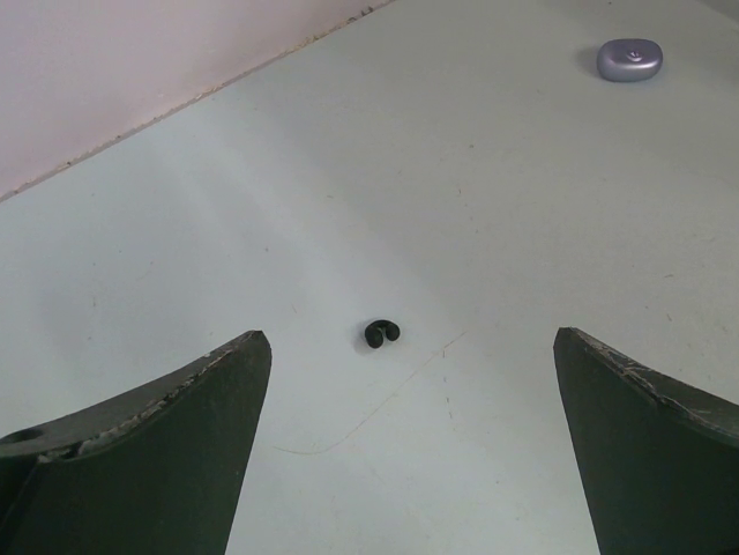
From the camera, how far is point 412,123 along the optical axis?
0.503 meters

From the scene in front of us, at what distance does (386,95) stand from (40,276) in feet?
1.212

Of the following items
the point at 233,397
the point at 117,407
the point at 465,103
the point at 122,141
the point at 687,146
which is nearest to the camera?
the point at 117,407

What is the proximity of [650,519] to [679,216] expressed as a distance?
1.306 feet

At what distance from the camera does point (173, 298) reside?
43.6cm

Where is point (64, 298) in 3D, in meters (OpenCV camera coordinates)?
(-0.262, 0.019, 0.452)

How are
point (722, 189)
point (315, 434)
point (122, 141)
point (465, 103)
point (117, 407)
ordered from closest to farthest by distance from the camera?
1. point (117, 407)
2. point (315, 434)
3. point (722, 189)
4. point (465, 103)
5. point (122, 141)

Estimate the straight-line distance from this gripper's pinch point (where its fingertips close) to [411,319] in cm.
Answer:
24.6

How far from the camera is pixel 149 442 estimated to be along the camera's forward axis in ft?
0.289

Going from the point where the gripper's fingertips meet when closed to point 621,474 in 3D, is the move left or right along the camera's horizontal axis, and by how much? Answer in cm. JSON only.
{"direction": "right", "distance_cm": 3.9}

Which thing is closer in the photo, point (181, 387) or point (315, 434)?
point (181, 387)

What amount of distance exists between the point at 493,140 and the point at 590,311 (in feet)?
0.646

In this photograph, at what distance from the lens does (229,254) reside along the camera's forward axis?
0.450 metres

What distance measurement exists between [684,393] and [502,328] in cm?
29.3

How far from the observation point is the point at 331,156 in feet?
1.622

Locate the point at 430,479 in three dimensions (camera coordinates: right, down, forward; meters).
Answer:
(0.042, 0.136, 0.332)

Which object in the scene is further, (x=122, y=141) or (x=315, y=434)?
(x=122, y=141)

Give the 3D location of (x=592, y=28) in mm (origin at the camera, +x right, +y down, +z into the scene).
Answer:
(254, -283, 540)

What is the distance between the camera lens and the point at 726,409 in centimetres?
8.1

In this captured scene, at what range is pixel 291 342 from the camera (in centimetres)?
39.8

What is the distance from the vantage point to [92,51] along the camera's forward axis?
496 mm

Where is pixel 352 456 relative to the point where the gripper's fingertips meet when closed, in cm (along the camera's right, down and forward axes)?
(-2.3, 10.5, 19.9)

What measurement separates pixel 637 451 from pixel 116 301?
1.450ft

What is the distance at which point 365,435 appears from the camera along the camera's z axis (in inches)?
13.93

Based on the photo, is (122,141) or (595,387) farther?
(122,141)

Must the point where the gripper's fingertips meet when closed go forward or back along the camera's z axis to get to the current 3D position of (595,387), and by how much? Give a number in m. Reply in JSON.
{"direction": "back", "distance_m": 0.038}

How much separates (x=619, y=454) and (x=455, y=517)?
25.1cm
